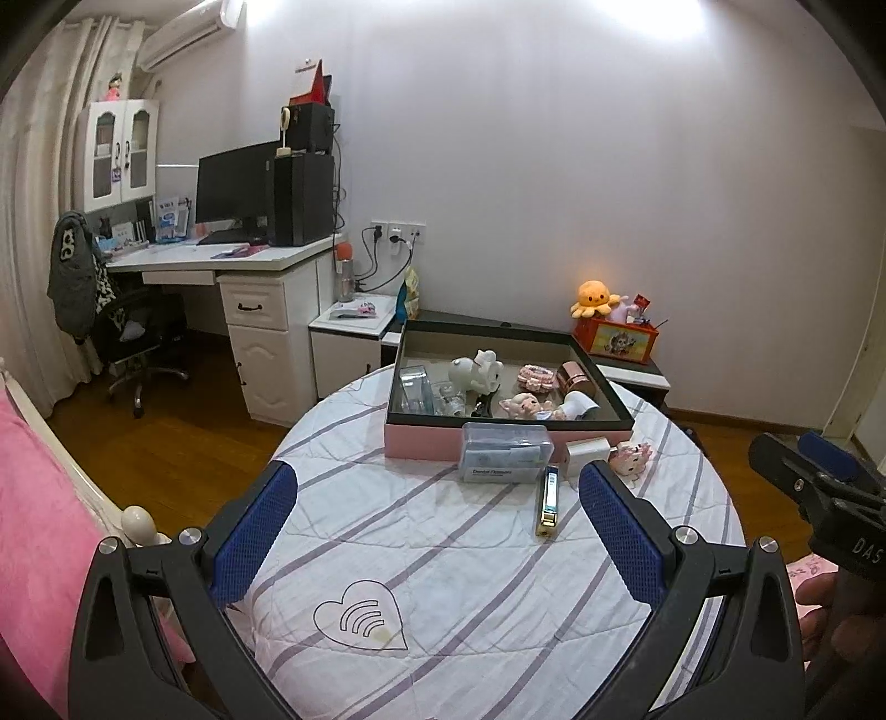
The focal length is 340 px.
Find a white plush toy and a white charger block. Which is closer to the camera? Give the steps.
White plush toy: at (481, 373), depth ≈ 41.9 cm
White charger block: at (582, 451), depth ≈ 32.7 cm
Comparison: 32.7 < 41.9
Answer: white charger block
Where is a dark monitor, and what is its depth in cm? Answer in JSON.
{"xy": [232, 178], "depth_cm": 121.5}
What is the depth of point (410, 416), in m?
0.328
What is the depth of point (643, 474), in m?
0.338
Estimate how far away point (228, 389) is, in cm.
153.6
